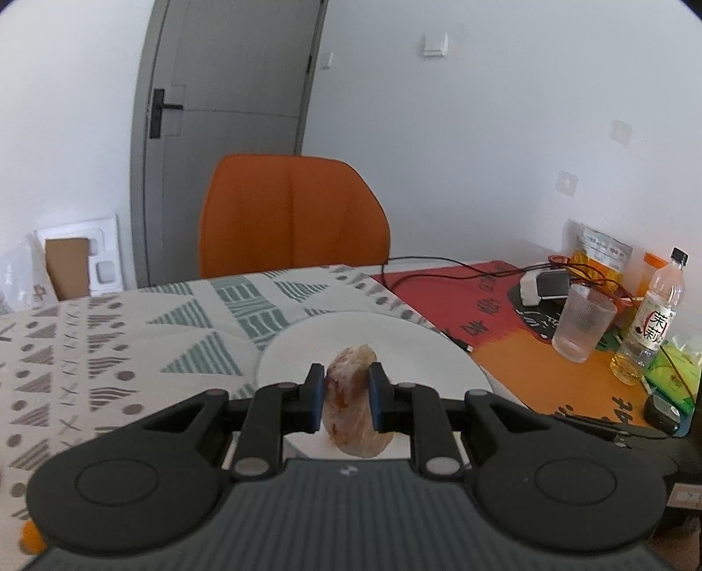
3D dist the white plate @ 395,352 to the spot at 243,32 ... 63.9 inches
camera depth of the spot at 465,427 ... 3.7 inches
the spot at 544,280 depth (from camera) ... 20.6 inches
